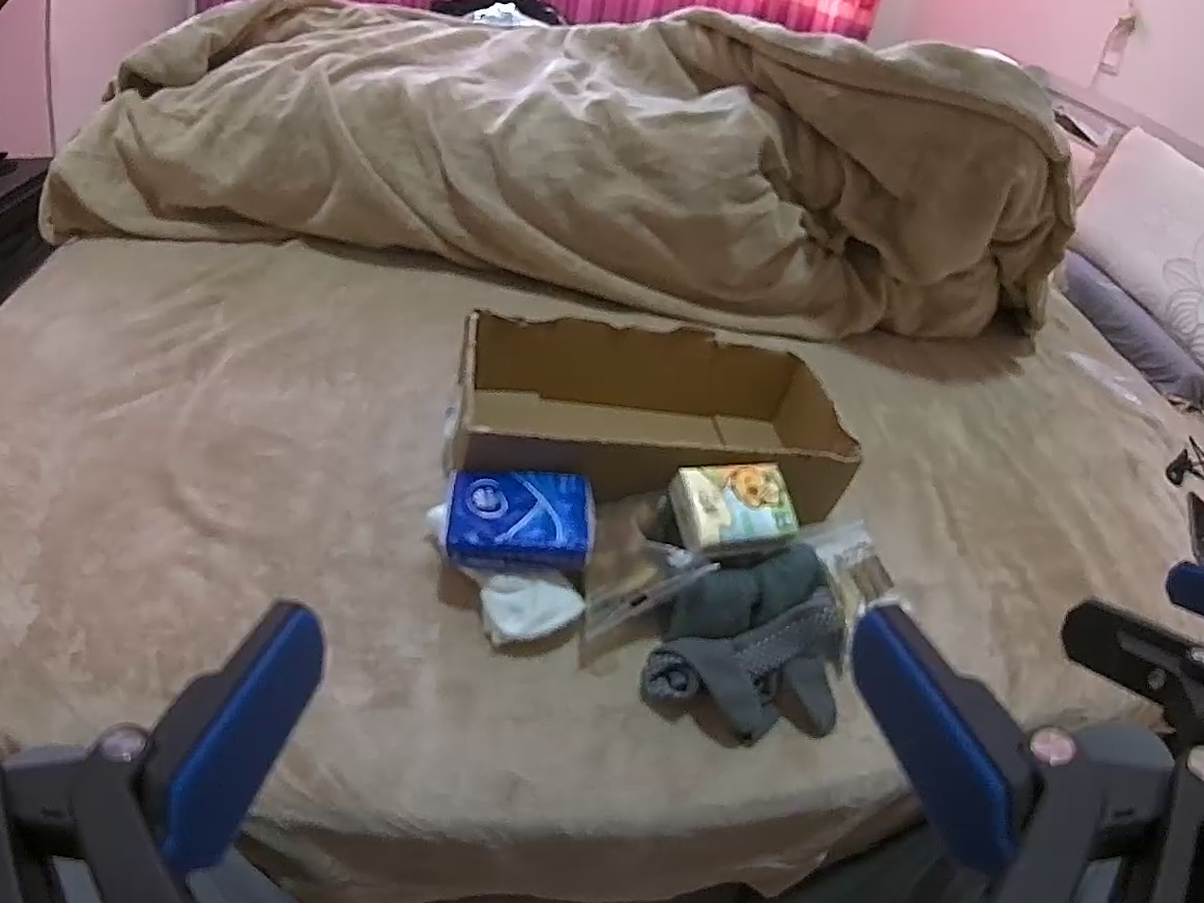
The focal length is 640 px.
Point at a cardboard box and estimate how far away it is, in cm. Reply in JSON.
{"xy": [625, 405], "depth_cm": 47.6}
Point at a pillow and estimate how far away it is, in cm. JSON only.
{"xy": [1114, 312], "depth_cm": 102.3}
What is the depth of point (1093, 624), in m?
0.127
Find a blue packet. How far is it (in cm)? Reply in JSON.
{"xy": [521, 523], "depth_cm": 31.7}
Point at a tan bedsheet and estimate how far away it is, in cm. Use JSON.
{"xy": [711, 167], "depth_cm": 54.7}
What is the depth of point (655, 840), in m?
0.290
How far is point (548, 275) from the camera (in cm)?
59.0
